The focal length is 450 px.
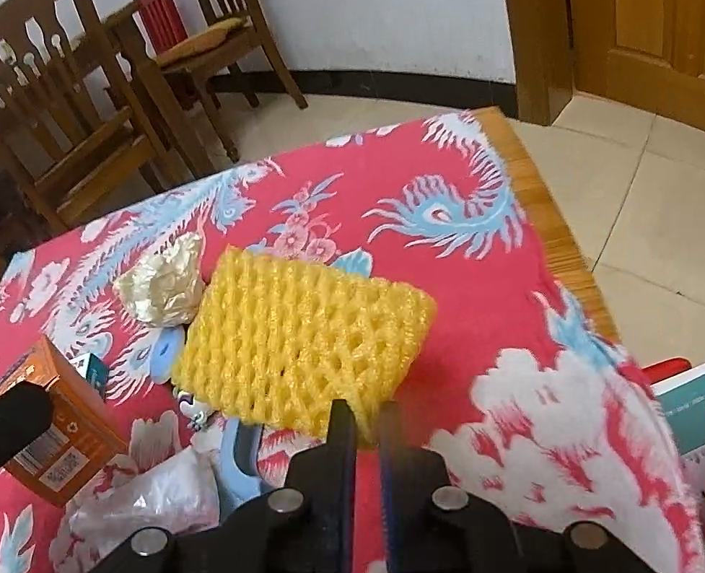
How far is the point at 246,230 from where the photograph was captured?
1.003 ft

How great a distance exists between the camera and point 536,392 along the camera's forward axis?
16.9cm

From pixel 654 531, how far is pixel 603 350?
0.264ft

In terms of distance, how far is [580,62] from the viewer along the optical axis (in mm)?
1184

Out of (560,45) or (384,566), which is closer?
(384,566)

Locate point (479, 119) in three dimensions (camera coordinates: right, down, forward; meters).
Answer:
(0.098, -0.131, 0.319)

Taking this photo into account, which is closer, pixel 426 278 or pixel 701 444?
pixel 426 278

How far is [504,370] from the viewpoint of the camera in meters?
0.181

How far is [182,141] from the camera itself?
1281 mm

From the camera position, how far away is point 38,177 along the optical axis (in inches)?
34.67

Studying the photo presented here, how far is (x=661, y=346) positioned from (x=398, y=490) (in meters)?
0.835

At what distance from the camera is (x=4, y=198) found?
124.6 cm

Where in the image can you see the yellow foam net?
[297, 346]

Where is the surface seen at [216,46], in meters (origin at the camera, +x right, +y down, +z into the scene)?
(-0.504, -0.882, 1.406)

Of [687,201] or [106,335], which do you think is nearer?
[106,335]

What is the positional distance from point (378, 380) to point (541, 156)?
1.196m

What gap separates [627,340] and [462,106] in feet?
3.245

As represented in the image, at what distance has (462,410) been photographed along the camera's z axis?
17.5 cm
